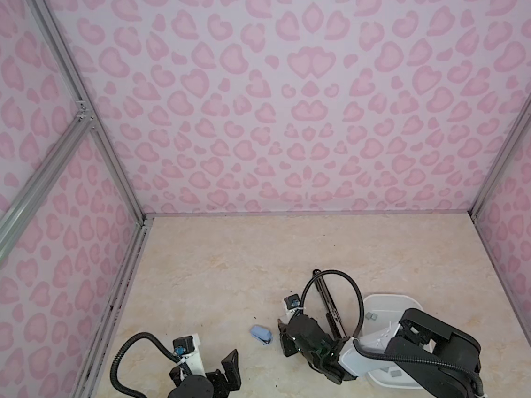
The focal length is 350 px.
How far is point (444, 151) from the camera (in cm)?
108.5
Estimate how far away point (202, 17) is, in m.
0.814
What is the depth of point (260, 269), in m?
1.091
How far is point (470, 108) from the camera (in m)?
0.977
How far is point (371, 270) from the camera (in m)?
1.083
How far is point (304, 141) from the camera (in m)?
1.058
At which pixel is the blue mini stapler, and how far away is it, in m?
(264, 335), 0.915 m
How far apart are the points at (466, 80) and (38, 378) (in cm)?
127.0
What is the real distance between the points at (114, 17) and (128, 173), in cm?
45.8
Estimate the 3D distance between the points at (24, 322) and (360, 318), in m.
0.720
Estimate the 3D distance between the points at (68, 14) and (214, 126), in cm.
40.1
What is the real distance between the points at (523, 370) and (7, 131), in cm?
128.7
